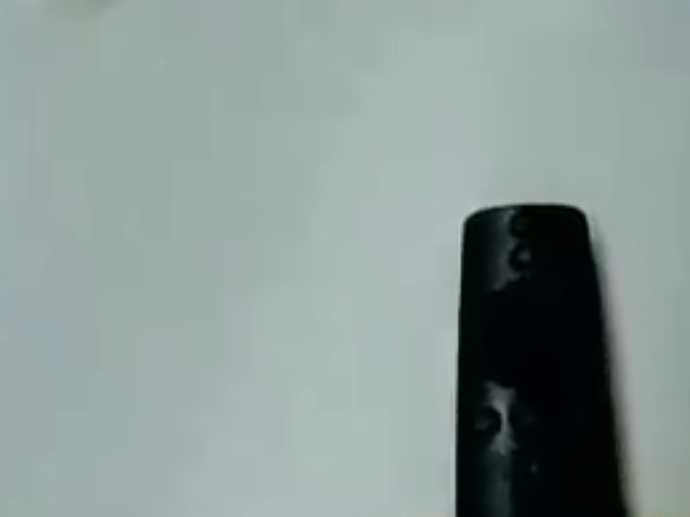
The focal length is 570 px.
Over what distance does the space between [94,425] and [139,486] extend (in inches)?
1.34

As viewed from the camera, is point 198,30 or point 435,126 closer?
point 435,126

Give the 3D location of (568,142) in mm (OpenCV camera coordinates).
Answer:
(83, -44, 196)

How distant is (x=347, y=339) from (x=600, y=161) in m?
0.110

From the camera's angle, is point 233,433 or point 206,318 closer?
point 233,433

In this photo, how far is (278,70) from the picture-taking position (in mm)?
282

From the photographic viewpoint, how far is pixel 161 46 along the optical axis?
350 mm

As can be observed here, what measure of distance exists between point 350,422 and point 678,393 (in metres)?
0.094

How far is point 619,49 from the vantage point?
22.3 cm

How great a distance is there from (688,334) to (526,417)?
0.064m

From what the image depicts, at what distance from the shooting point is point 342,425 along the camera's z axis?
0.161 meters

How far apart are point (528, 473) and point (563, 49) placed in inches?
7.73

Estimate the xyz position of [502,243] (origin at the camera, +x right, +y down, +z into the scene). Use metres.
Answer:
(0.041, -0.004, 0.144)

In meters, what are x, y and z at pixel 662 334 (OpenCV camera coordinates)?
(0.090, 0.023, 0.143)

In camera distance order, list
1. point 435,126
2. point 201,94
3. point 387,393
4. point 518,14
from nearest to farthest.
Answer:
point 387,393 < point 435,126 < point 518,14 < point 201,94

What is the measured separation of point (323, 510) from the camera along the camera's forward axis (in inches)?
5.81

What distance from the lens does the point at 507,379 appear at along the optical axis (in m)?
0.125

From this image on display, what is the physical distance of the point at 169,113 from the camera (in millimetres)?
292

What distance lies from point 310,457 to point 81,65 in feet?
1.181

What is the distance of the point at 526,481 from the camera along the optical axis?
4.36 inches

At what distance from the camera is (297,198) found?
0.723 ft

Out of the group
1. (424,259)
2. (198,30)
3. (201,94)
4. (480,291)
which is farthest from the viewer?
(198,30)

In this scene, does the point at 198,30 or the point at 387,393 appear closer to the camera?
the point at 387,393
